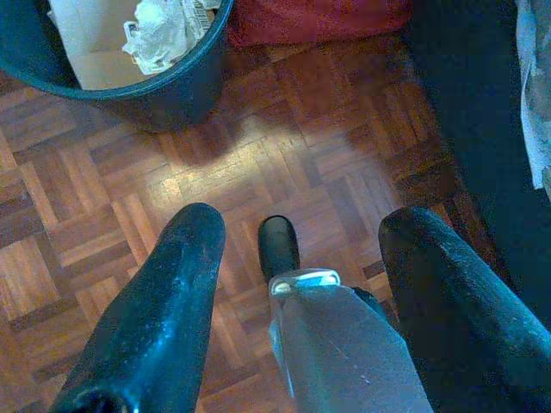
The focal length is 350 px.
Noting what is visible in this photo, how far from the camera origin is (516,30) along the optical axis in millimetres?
419

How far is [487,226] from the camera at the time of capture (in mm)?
656

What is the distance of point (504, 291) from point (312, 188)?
0.592 meters

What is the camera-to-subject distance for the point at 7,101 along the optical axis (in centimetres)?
63.0

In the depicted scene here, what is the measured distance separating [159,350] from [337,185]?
62.0cm

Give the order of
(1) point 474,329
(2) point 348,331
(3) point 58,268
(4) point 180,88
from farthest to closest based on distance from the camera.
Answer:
(3) point 58,268, (4) point 180,88, (2) point 348,331, (1) point 474,329

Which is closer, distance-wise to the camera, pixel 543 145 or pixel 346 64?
pixel 543 145

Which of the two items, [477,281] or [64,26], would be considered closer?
[477,281]

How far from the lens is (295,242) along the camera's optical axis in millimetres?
631

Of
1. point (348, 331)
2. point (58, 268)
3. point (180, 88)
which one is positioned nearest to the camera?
point (348, 331)

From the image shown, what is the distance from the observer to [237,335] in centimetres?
63.7

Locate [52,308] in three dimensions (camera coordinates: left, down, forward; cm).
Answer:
(40.7, 18.5, 62.2)

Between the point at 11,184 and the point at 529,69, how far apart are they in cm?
83.1

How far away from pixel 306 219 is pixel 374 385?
1.719ft

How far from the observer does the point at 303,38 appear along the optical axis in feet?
2.051

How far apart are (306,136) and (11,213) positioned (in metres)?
0.560

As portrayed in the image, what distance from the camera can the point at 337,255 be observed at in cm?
65.3

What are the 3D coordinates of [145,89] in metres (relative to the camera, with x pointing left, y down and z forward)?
(0.140, -0.124, 0.364)

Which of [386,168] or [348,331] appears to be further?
[386,168]

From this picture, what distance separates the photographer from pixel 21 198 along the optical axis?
627 mm

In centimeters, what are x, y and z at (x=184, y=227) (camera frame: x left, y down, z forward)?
(2.2, 0.5, 8.2)

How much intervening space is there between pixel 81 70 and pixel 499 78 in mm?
580

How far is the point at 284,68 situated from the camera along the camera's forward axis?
2.150ft
